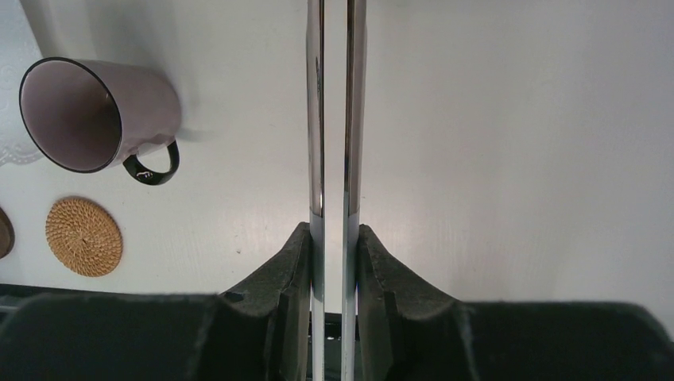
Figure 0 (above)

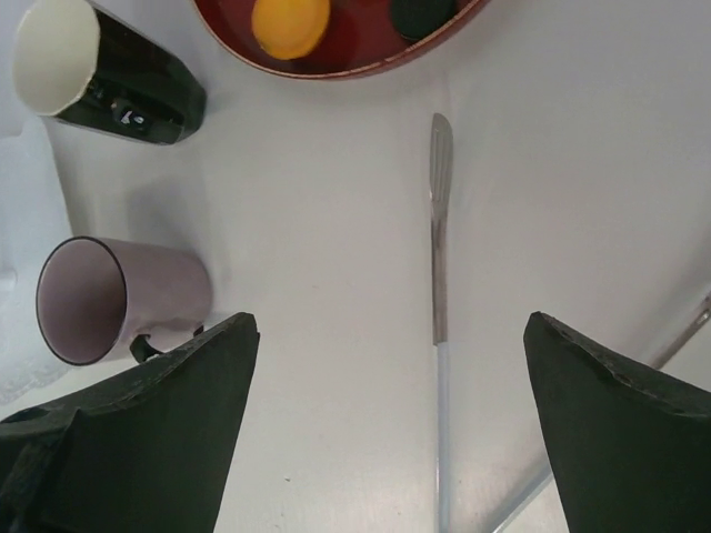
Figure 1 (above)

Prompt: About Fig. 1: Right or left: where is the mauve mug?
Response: left

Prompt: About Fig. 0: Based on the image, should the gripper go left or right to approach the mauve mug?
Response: left

